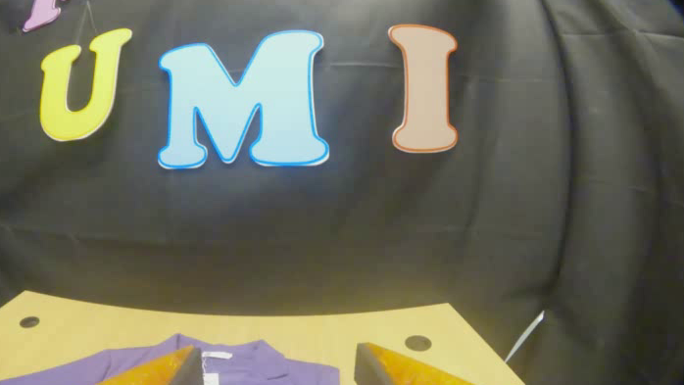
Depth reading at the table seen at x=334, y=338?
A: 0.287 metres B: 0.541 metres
B
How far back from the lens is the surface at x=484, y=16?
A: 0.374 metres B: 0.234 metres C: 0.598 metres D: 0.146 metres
C
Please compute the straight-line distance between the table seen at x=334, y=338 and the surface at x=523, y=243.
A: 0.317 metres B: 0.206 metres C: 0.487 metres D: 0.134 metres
C
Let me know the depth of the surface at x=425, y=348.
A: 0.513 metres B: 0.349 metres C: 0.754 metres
A
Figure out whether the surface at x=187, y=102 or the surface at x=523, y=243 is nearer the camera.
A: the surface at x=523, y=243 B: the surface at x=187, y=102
B
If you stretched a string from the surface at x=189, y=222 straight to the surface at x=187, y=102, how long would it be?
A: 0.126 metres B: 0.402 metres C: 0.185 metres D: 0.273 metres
D
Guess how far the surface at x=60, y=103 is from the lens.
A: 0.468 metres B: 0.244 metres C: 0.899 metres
A
